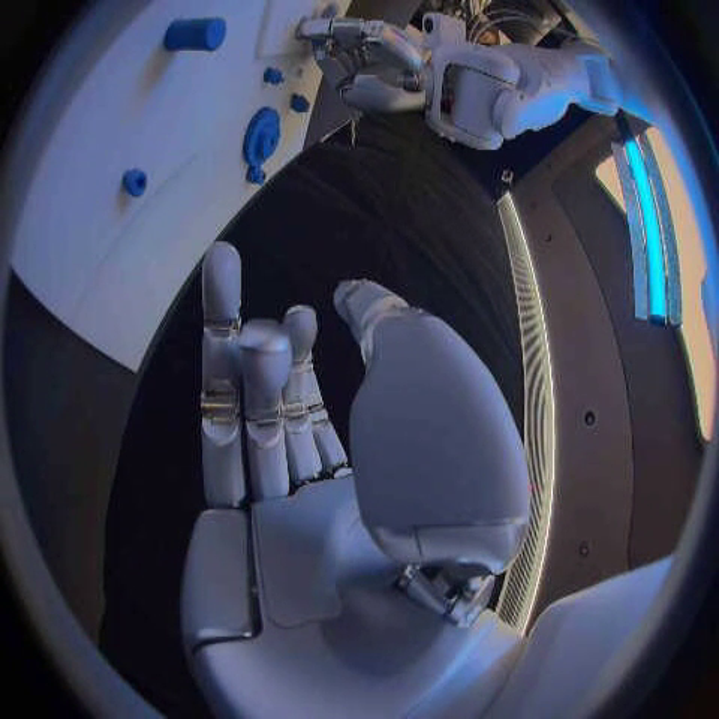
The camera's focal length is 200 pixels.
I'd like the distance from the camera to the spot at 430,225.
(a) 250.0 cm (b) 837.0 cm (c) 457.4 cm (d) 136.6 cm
d
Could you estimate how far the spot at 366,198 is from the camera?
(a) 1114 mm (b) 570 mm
a
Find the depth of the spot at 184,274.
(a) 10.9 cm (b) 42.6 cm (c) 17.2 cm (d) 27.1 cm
c
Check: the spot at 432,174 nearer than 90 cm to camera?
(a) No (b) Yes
a
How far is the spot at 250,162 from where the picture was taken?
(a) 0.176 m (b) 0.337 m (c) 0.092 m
a
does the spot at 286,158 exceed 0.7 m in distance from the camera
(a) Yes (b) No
b
